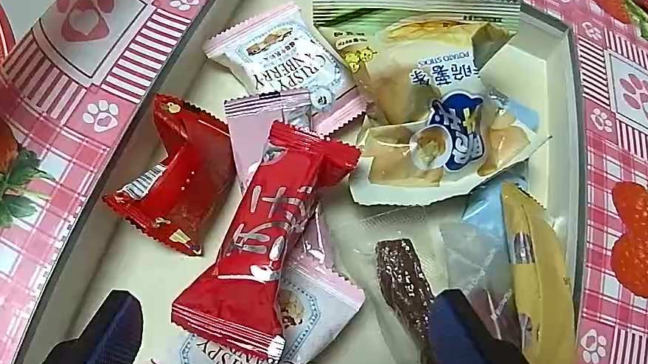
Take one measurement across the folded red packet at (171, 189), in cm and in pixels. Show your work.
Physical span ~ 6.1 cm
Edge pixels: (148, 236), (209, 113)
Apparent span = sqrt((209 - 148)**2 + (236 - 113)**2) = 137 px
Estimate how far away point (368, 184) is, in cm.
19.0
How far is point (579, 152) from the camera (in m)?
0.20
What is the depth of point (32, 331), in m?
0.14
